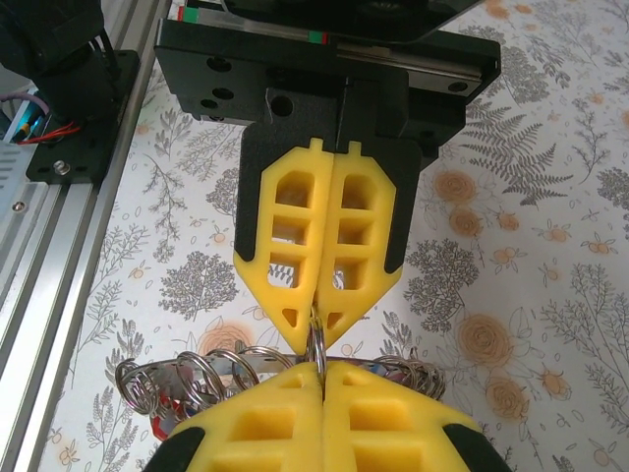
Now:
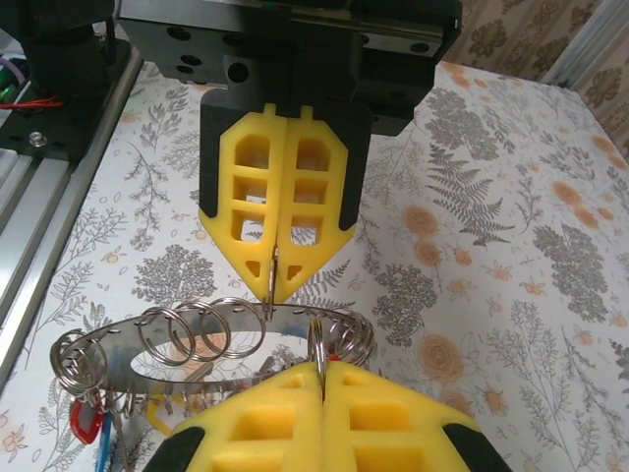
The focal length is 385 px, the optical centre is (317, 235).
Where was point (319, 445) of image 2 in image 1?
on the gripper
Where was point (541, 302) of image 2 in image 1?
[610, 262]
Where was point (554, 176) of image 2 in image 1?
[625, 105]
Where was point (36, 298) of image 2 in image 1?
[76, 321]
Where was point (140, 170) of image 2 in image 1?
[157, 181]
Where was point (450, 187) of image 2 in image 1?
[489, 141]
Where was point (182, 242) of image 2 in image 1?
[202, 248]
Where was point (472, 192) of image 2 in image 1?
[516, 143]
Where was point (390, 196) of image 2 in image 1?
hidden
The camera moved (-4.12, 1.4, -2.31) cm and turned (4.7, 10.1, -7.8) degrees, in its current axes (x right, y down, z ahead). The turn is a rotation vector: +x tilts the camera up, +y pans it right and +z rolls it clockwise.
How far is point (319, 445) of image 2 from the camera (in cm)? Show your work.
Match in image 1: it moves with the camera, so can't triangulate
Estimated depth ≈ 5.9 cm
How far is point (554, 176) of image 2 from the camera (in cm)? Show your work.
Match in image 1: (625, 105)
Lens distortion: small
Corrected for the turn = (625, 105) rotated by (-4.7, -10.1, 7.8) degrees = (533, 185)
Shift in x = 533 − 554 = -21 px
Pixels from centre = 533 − 317 = 216 px
Depth = (focal length × move right − pixels from centre × move ahead) ÷ shift = (385 × (-4.12) − 216 × (-2.31)) ÷ (-21) = (-1586.2 − (-498.96)) ÷ (-21) = -1087.24 ÷ (-21) = 51.8 cm
